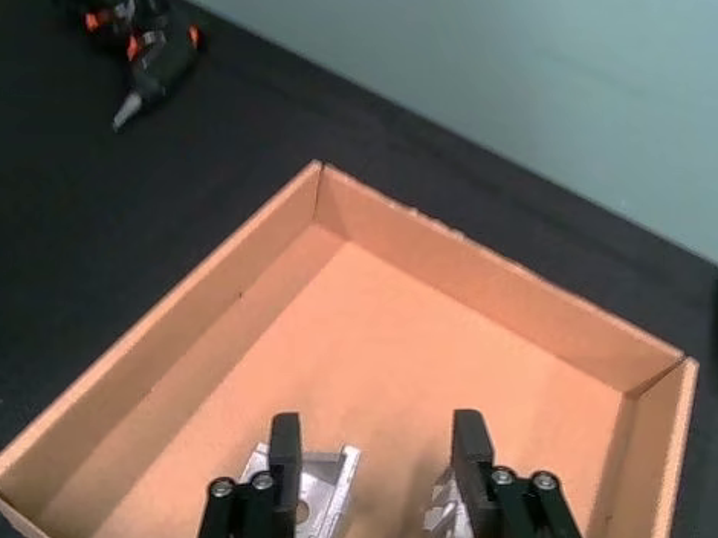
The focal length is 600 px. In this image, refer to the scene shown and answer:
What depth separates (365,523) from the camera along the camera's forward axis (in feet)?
0.779

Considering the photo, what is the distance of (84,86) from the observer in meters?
0.372

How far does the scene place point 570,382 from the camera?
0.989 ft

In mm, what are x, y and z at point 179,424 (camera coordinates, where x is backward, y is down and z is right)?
(-247, 64, -74)

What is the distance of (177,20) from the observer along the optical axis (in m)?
0.391

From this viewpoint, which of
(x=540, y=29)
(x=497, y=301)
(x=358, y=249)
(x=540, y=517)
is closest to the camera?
(x=540, y=517)

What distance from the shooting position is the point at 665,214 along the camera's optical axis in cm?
67.1

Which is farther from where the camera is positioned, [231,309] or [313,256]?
[313,256]

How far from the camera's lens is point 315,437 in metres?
0.255

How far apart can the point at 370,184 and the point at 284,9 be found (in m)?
0.506

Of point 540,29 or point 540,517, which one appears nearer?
point 540,517

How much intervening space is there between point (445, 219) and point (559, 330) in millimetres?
97

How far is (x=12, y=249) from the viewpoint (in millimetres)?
285

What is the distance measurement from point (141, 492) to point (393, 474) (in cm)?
9.9

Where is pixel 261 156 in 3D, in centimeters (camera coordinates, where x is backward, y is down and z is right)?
(-36.3, -6.9, -5.9)

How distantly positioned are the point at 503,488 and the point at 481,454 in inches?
0.42

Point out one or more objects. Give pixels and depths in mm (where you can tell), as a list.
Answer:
- box [152, 355]: 241 mm
- angle iron [310, 495]

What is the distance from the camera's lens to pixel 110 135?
0.349 metres
